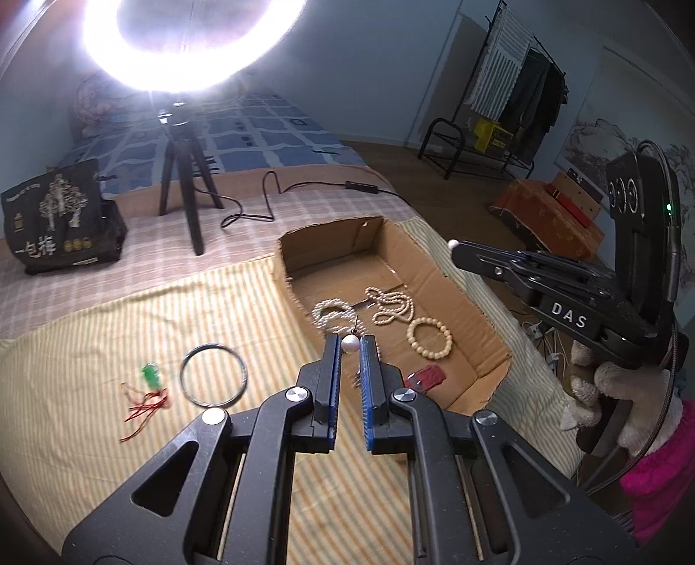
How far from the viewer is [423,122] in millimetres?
1918

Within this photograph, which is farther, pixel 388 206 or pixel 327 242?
pixel 388 206

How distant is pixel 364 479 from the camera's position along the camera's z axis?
0.625 ft

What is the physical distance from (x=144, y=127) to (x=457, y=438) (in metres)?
1.08

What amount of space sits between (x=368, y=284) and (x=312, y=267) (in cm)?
7.5

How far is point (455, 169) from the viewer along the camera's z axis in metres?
1.92

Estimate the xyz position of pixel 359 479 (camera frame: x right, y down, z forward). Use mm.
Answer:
(10, 186, 190)

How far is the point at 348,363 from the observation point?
0.26 meters

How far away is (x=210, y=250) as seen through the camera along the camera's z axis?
1.101 ft

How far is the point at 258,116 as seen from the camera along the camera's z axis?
85.5 cm

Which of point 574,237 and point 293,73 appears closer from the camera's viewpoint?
point 574,237

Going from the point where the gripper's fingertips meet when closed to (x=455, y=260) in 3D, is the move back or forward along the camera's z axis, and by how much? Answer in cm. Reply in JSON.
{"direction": "forward", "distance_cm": 4.7}

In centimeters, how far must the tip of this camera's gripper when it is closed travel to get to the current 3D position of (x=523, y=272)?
10.7

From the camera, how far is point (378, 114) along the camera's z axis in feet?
5.66

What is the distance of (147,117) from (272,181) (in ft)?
2.43

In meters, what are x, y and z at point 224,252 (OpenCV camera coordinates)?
(-0.168, -0.029, 0.337)

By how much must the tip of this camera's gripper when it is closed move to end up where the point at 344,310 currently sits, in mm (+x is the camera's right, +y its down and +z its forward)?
(-4, 7, 177)

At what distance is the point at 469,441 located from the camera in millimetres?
62

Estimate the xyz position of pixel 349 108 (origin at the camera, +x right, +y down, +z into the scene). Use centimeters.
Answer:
(1.0, -113.8, 159.9)

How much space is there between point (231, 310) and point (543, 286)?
28.8 centimetres

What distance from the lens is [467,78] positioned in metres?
1.68

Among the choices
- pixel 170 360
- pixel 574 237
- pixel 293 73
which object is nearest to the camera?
pixel 170 360

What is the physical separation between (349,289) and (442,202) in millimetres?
1292

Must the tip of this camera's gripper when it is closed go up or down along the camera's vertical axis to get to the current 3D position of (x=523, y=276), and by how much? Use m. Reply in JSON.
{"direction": "up", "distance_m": 0.034}

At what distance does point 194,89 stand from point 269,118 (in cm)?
74.8

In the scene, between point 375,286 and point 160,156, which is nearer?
point 375,286

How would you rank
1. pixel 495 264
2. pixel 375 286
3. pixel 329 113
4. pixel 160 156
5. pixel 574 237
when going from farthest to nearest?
1. pixel 329 113
2. pixel 574 237
3. pixel 160 156
4. pixel 375 286
5. pixel 495 264
